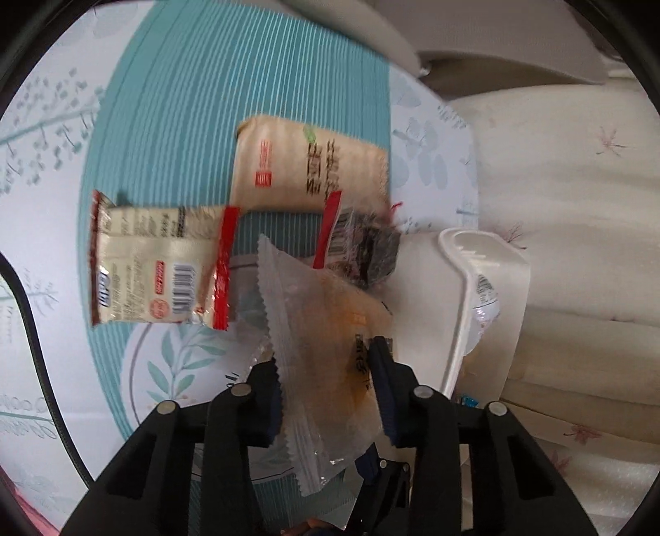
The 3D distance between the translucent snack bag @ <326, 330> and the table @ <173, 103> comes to 152mm.
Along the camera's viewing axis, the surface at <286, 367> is 93mm out.
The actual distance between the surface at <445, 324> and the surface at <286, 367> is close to 110mm.
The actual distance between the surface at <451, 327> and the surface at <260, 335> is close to 123mm.
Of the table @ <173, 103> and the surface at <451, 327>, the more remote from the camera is the surface at <451, 327>.
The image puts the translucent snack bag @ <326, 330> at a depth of 111mm.
